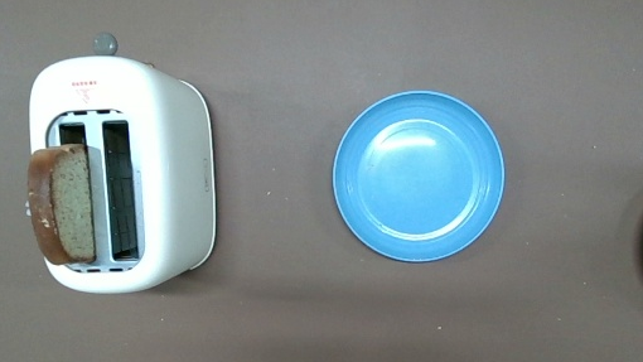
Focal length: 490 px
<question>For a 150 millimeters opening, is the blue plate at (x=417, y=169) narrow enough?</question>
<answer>no</answer>
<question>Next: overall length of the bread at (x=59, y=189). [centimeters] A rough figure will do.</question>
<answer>10 centimeters</answer>
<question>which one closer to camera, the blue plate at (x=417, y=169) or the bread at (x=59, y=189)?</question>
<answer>the bread</answer>
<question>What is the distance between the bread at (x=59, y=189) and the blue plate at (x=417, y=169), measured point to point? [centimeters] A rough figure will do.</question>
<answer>38 centimeters</answer>
